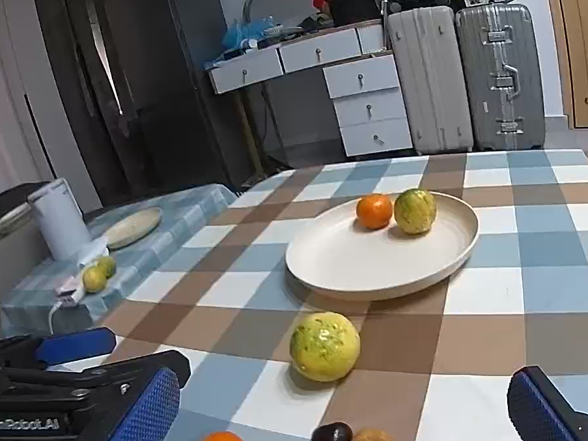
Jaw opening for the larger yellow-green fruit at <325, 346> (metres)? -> About 0.05 m, judging by the image.
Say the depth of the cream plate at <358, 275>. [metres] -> It's 0.39 m away.
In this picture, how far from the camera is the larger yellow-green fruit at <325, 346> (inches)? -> Estimated at 10 in.
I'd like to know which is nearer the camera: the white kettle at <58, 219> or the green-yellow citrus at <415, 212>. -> The green-yellow citrus.
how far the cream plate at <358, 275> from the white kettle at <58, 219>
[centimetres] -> It comes to 106 cm.
